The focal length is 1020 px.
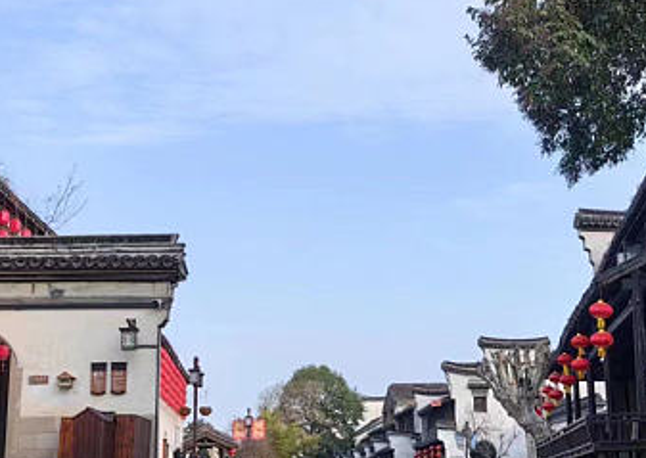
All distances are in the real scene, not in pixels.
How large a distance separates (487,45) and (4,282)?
9.96 metres

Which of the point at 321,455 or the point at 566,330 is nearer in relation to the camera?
the point at 566,330

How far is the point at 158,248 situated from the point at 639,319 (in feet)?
27.7

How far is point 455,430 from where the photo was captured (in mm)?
50594

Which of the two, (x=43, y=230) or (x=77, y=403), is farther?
(x=43, y=230)

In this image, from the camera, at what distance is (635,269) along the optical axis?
51.8 ft

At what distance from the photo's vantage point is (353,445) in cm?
7480

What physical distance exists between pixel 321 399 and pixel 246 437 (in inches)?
832

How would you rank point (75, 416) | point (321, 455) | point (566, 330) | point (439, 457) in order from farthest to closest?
point (321, 455) → point (439, 457) → point (566, 330) → point (75, 416)

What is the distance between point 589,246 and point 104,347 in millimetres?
16714

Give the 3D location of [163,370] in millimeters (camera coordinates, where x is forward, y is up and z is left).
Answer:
(29429, -3998, 4405)

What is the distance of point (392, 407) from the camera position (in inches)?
2479

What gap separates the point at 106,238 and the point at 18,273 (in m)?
1.58

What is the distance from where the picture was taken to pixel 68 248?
19029 mm

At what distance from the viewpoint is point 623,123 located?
43.0 feet

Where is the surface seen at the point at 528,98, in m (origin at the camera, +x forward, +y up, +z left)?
(12.65, 1.64, -2.57)

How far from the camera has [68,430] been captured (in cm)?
1758

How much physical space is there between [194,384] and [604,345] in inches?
530

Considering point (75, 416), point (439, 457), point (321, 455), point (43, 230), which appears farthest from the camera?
point (321, 455)

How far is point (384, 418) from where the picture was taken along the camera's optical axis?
212ft

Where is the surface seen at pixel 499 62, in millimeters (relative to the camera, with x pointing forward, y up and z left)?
(13296, 2194, -2320)

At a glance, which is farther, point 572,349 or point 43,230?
point 43,230

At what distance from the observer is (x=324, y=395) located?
72.5 m
